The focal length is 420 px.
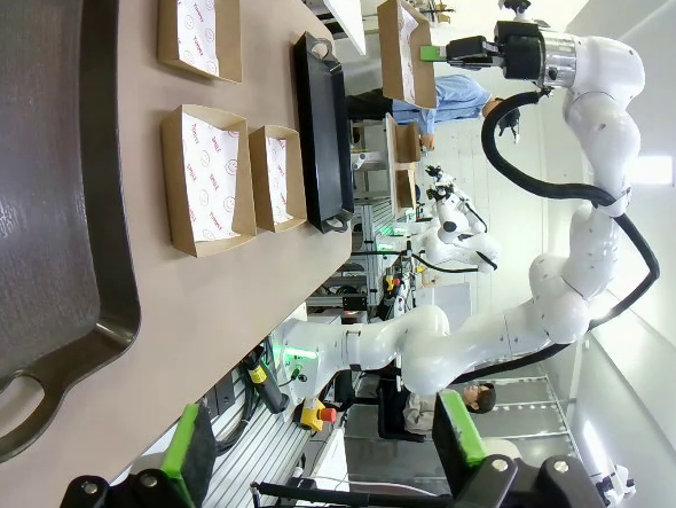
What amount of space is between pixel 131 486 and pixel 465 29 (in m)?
4.822

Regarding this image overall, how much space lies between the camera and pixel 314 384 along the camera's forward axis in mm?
1004

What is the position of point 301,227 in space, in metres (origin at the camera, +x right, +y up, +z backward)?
(-0.066, 0.048, -0.753)

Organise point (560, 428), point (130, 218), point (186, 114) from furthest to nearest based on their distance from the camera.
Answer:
1. point (560, 428)
2. point (186, 114)
3. point (130, 218)

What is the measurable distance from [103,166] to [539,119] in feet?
16.516

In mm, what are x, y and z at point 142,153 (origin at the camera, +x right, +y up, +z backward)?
(-178, 93, -344)

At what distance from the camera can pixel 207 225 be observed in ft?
1.457

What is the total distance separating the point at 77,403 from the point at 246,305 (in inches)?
11.70

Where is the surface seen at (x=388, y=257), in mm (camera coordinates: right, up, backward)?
(319, -21, -2582)

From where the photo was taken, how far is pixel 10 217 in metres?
0.204

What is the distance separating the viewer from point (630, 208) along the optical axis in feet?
9.057

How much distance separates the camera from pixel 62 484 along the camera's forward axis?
0.216 metres

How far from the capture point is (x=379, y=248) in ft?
7.993

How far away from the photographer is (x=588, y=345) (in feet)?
11.924

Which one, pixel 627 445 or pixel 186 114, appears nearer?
pixel 186 114

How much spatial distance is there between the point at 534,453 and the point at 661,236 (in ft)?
8.334

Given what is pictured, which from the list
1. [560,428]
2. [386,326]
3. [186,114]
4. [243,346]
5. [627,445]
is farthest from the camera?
[560,428]

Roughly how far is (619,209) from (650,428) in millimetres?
2685

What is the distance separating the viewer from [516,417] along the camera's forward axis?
13.347ft

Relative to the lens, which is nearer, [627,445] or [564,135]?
[627,445]

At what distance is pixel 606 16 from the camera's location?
271.1cm

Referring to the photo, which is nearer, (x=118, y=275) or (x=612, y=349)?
(x=118, y=275)

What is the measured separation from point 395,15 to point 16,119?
1.478ft
